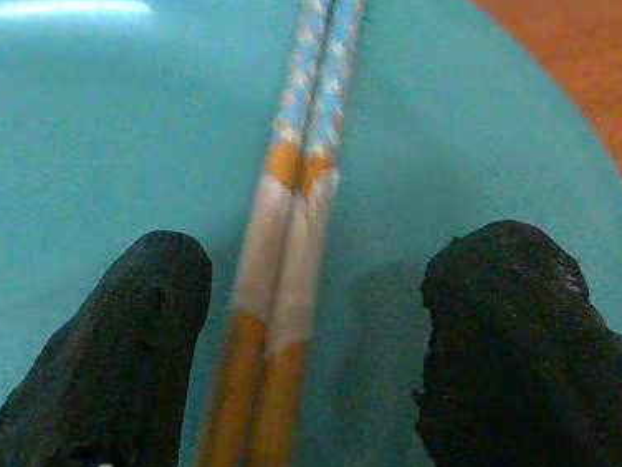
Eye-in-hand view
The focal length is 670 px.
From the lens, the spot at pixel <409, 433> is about 11.0 cm away.
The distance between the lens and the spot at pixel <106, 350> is 7.0 cm.
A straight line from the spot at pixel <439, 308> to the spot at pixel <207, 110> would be 8.2 cm long.
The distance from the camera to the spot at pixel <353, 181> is 14.2 cm.
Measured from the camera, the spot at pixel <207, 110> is 15.2 cm away.
